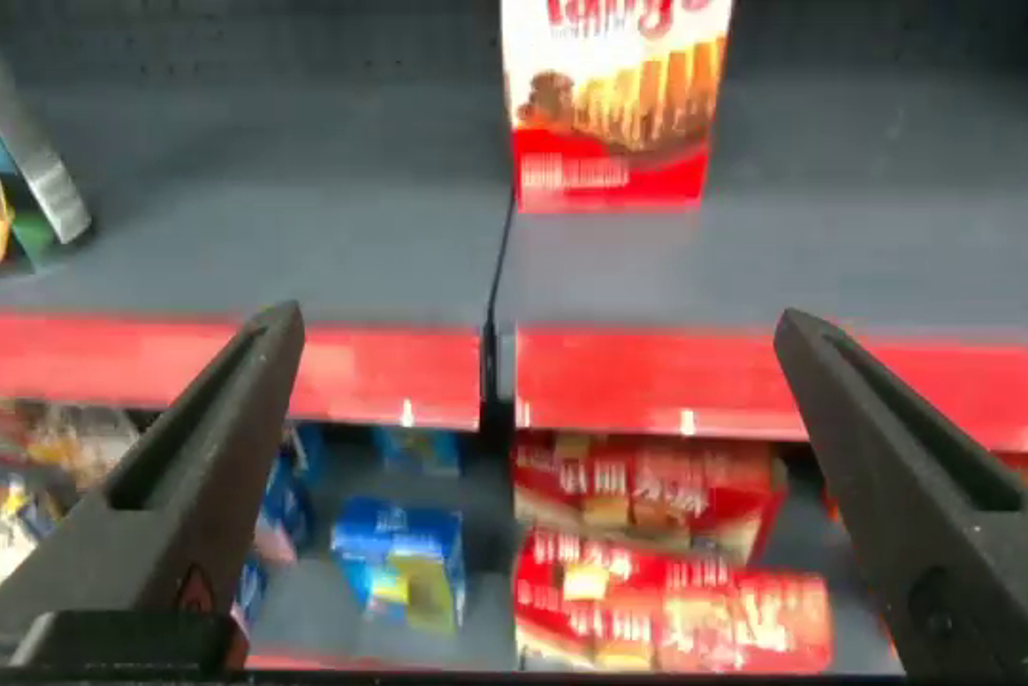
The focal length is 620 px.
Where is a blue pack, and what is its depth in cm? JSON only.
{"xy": [419, 450], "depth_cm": 64.8}
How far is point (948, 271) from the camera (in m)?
0.28
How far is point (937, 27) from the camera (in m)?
0.42
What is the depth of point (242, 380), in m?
0.10
